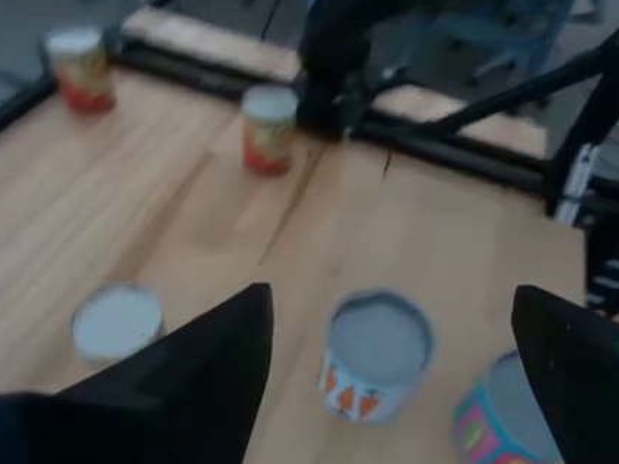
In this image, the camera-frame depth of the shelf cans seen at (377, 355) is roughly 0.275 meters.
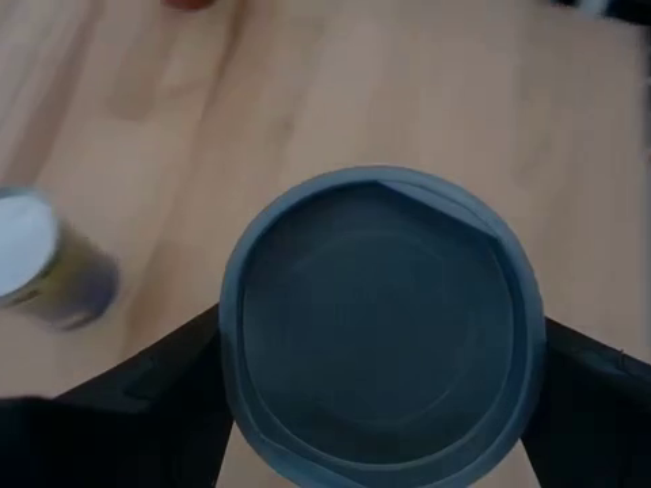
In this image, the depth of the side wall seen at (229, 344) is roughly 0.087 meters.
